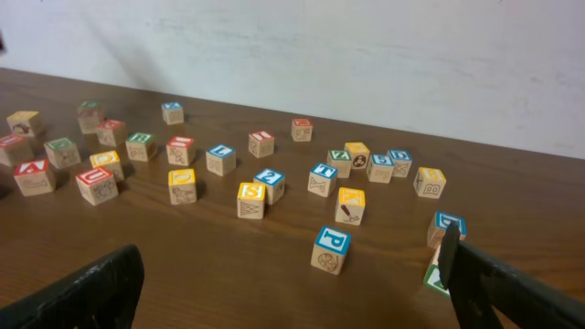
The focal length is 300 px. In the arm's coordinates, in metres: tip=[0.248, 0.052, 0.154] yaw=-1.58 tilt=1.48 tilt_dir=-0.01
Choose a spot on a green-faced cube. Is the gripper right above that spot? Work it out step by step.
Green-faced cube: pixel (141, 145)
Spot straight below the gripper: below the picture
Gap right in the picture ≈ -0.205 m
Gap up in the picture ≈ 0.306 m
Picture right, in the arm's axes = (cos(yaw), sin(yaw)) = (cos(-1.58), sin(-1.58)) = (-0.009, -1.000)
Picture up, in the arm's axes = (-sin(yaw), cos(yaw)) = (1.000, -0.009)
Move = gap right × picture right + gap up × picture up = -0.205 × (-0.009, -1.000) + 0.306 × (1.000, -0.009) = (0.308, 0.202) m
Goal = tip + move = (0.248, 0.052) + (0.308, 0.202) = (0.556, 0.254) m
Length of the move = √(0.308² + 0.202²) = 0.368 m
Lined up (within 0.02 m)? 0.368 ≥ 0.02, so no
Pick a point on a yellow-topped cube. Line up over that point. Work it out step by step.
Yellow-topped cube: pixel (181, 177)
Spot straight below the gripper: below the picture
Gap right in the picture ≈ -0.124 m
Gap up in the picture ≈ 0.233 m
Picture right, in the arm's axes = (cos(yaw), sin(yaw)) = (cos(-1.58), sin(-1.58)) = (-0.009, -1.000)
Picture up, in the arm's axes = (-sin(yaw), cos(yaw)) = (1.000, -0.009)
Move = gap right × picture right + gap up × picture up = -0.124 × (-0.009, -1.000) + 0.233 × (1.000, -0.009) = (0.234, 0.122) m
Goal = tip + move = (0.248, 0.052) + (0.234, 0.122) = (0.482, 0.174) m
Length of the move = √(0.234² + 0.122²) = 0.264 m
Lined up already (within 0.02 m)? 0.264 ≥ 0.02, so no
